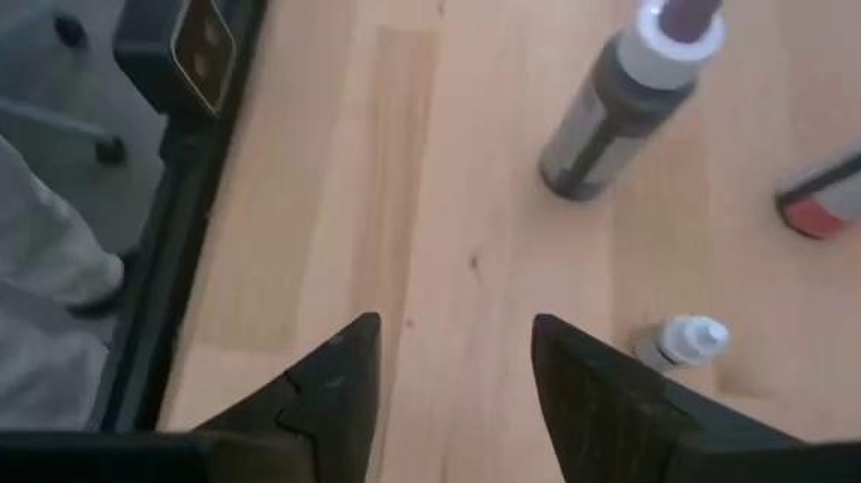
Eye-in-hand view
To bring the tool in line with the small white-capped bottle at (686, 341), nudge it right.
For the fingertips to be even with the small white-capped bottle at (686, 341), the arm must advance 6.1 centimetres.
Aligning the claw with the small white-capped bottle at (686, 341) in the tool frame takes 9.1 centimetres right and 3.2 centimetres down.
